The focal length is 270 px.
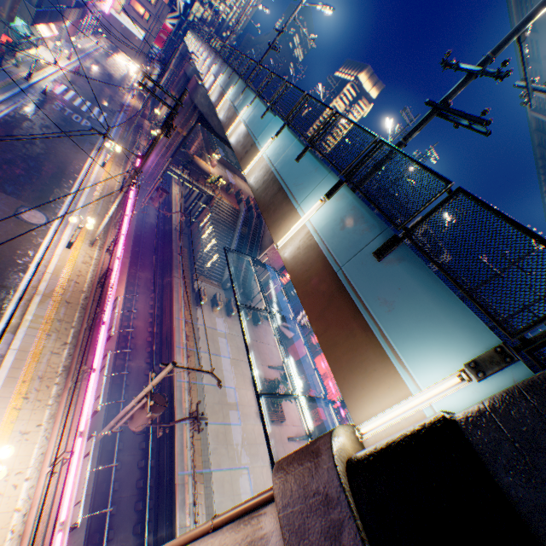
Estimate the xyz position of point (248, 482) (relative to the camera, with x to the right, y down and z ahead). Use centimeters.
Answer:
(-171, 1472, 1919)

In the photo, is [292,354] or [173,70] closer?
[292,354]

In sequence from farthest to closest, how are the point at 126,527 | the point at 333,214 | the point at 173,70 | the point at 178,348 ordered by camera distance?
the point at 173,70, the point at 178,348, the point at 126,527, the point at 333,214

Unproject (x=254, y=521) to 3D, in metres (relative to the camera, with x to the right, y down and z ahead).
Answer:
(-0.30, 4.12, 4.52)

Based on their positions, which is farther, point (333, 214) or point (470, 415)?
point (333, 214)

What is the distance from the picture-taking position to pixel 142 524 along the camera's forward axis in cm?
1474

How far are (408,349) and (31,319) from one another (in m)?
13.6

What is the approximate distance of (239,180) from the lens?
48844 mm

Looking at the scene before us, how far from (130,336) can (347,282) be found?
68.2ft

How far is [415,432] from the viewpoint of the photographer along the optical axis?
11.2 feet

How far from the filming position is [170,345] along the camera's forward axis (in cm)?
2317

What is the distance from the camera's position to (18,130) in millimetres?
18219

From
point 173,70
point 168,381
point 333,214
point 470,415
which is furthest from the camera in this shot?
point 173,70

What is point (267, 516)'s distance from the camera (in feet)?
14.4

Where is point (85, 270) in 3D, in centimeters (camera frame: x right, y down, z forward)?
(-978, -11, 1426)

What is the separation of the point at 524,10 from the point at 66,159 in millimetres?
29945

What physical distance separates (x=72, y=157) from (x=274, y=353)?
85.5 feet

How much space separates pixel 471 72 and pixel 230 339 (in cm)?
2625

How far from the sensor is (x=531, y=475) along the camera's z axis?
103 inches

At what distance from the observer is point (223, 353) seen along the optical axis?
85.1ft

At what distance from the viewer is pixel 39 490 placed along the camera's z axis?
7.74m

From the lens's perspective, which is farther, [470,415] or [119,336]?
[119,336]

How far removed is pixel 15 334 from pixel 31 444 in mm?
4169
